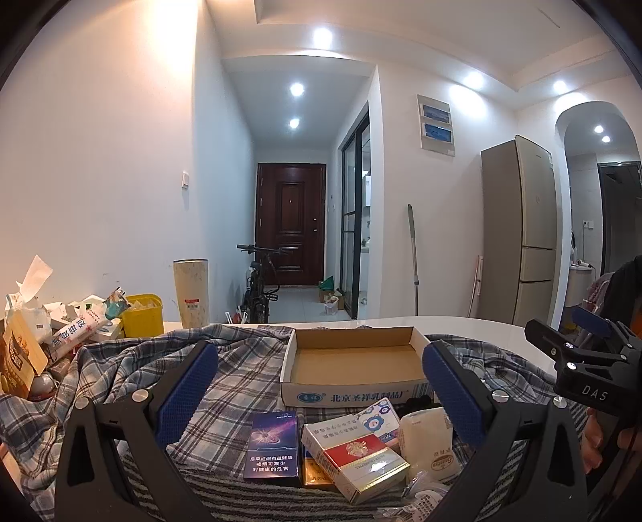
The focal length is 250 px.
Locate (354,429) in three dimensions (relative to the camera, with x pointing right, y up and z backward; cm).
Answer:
(3.2, -14.7, -19.4)

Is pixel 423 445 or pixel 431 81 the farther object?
pixel 431 81

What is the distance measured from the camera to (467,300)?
179.1cm

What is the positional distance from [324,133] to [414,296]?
9.218ft

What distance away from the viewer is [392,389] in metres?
0.28

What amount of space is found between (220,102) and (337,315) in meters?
2.56

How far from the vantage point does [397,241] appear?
165.5cm

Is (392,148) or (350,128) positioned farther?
(350,128)

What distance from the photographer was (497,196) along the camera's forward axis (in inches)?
59.95

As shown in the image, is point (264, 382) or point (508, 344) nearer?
point (264, 382)

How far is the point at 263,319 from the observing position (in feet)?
6.58

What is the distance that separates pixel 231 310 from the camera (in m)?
2.47

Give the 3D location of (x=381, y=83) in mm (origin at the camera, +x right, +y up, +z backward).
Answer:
(475, 1462, -1477)

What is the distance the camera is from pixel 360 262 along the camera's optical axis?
9.040 ft

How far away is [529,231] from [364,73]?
1.83 m

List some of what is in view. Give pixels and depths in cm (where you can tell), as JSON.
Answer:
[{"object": "white table", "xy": [482, 325], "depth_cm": 56.8}, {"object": "striped cloth", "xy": [225, 490]}, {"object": "plaid cloth", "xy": [237, 378], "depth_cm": 35.0}, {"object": "white packet", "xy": [431, 442], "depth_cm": 16.2}, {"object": "yellow tub", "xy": [143, 315], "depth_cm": 38.5}, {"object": "blue cigarette pack", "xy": [273, 446], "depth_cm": 19.1}]

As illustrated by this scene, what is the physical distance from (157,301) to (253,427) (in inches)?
15.54

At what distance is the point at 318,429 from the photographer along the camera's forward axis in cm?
19.1
